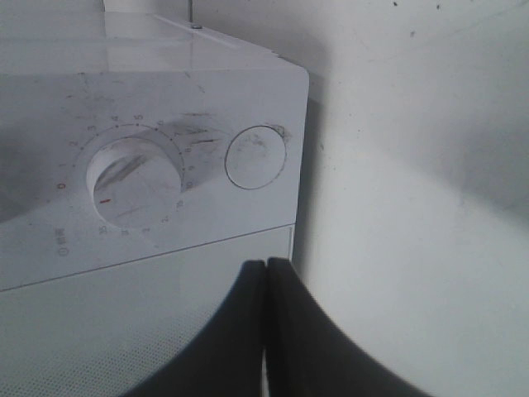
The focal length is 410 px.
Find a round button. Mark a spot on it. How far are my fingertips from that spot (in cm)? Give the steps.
Where the fingertips would meet: at (264, 289), depth ≈ 12.0 cm
Round button: at (256, 155), depth ≈ 21.4 cm
Forward = object depth − fingertip depth = 21.4 − 12.0 = 9.4 cm
Right of the fingertips ≈ -0.4 cm
Down from the fingertips ≈ -4.5 cm
Straight-line distance = √(forward² + right² + down²) = √(9.4² + (-0.4)² + (-4.5)²) = 10.4 cm
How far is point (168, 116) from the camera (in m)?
0.185
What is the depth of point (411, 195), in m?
0.181
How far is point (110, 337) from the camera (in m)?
0.219
